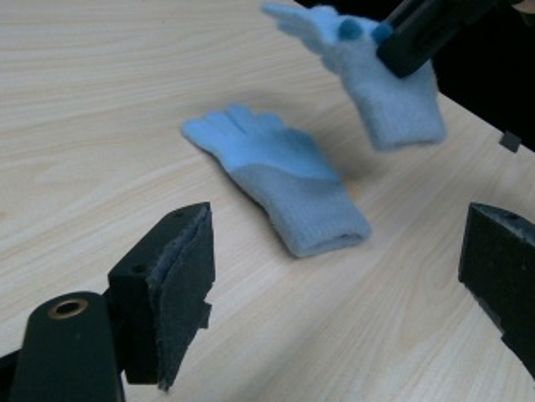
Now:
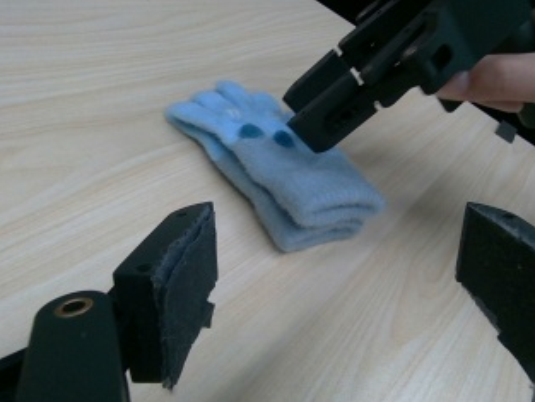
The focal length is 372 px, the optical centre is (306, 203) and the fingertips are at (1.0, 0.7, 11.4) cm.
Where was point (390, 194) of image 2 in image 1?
[397, 203]
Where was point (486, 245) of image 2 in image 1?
[490, 246]
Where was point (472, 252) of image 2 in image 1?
[476, 253]
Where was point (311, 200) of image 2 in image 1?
[318, 207]
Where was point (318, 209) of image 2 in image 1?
[327, 215]
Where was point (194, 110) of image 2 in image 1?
[205, 128]
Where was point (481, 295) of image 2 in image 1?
[484, 296]
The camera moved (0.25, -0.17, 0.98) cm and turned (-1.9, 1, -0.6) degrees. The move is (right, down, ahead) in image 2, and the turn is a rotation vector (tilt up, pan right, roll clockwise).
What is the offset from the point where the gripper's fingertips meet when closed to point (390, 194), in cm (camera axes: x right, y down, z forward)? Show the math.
Same point in image 1: (397, 203)
Lens distortion: small
Corrected for the turn = (397, 203) rotated by (1.9, -1, 0.6) degrees = (390, 192)
Disparity in y = 192 - 194 = -2 px, too small to triangulate
Estimated depth: about 25.7 cm
Right of the camera = (x - centre x) * depth / focal length = (390 - 306) * 25.7 / 372 = 5.8 cm
Down from the camera = (y - centre y) * depth / focal length = (194 - 203) * 25.7 / 372 = -0.6 cm
Offset = (right, down, depth) - fingertips = (5.8, -0.6, 25.7) - (1.0, 0.7, 11.4) = (4.8, -1.3, 14.3) cm
Would the fingertips close on that exact spot? no
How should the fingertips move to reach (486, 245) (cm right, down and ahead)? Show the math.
Same point in image 1: (490, 246)
Lens distortion: small
Corrected for the turn = (490, 246) rotated by (1.9, -1, 0.6) degrees = (481, 235)
Disparity in y = 235 - 245 = -10 px
Pixels from centre = 235 - 203 = 32 px
Depth = (focal length * move down - pixels from centre * move ahead) / disparity = (372 * (-0.17) - 32 * 0.98) / (-10) = (-63.24 - 31.36) / (-10) = -94.6 / (-10) = 9.5 cm
Right of the camera = (x - centre x) * depth / focal length = (486 - 306) * 9.5 / 372 = 4.6 cm
Down from the camera = (y - centre y) * depth / focal length = (245 - 203) * 9.5 / 372 = 1.1 cm
Offset = (right, down, depth) - fingertips = (4.6, 1.1, 9.5) - (1.0, 0.7, 11.4) = (3.6, 0.4, -1.9) cm
Would the fingertips close on that exact spot? maybe
